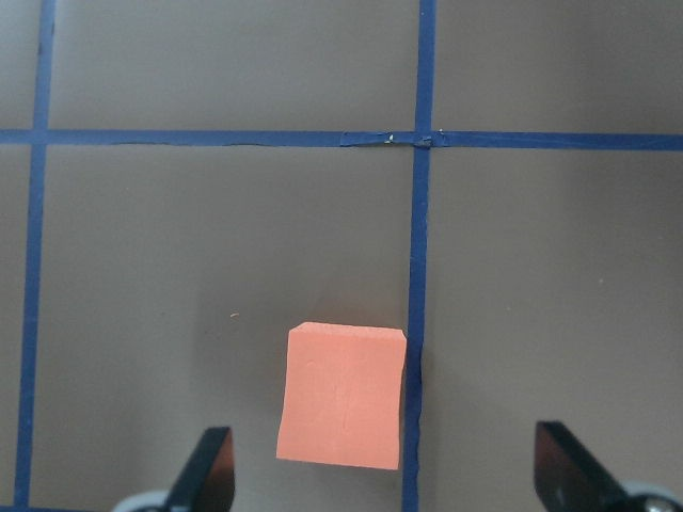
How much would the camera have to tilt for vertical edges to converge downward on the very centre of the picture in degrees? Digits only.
4
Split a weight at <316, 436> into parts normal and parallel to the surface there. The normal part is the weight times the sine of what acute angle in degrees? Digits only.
89
